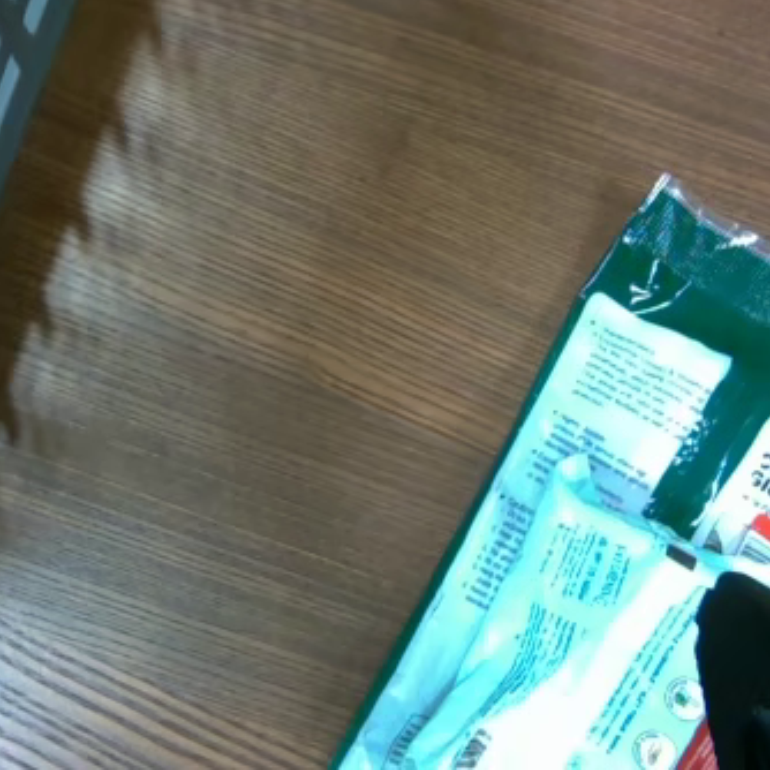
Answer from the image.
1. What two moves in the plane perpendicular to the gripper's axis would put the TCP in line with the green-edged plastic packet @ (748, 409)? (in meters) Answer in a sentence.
It's 0.149 m right and 0.055 m down in the gripper's frame.
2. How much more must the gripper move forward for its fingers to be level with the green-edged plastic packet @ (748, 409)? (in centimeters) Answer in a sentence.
In the pointing direction, the distance still to close between the jaws and the green-edged plastic packet @ (748, 409) is 14.9 cm.
